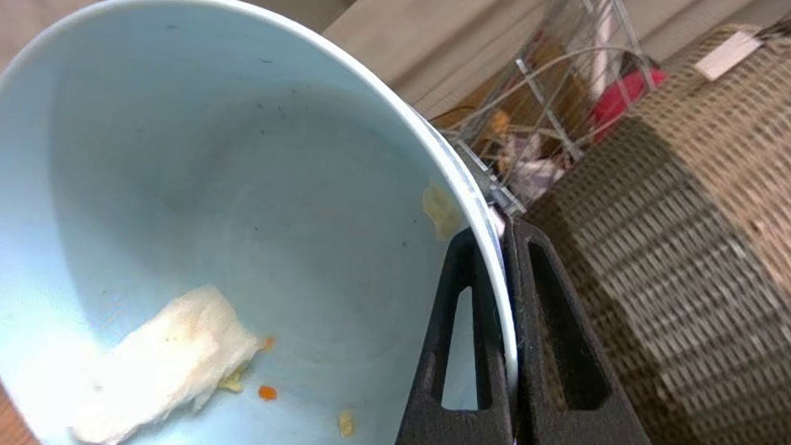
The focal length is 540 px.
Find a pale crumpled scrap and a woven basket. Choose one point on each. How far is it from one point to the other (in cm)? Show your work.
Pale crumpled scrap: at (162, 363), depth ≈ 13.7 cm
Woven basket: at (738, 259), depth ≈ 45.2 cm
Gap in the image plane ≈ 31.6 cm
Depth gap = 45.2 - 13.7 = 31.5 cm
Distance = √(gap in the image plane² + depth gap²) = √(31.6² + 31.5²) = 44.6 cm
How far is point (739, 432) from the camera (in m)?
0.494
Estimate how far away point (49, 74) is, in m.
0.097
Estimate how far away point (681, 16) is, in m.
1.196
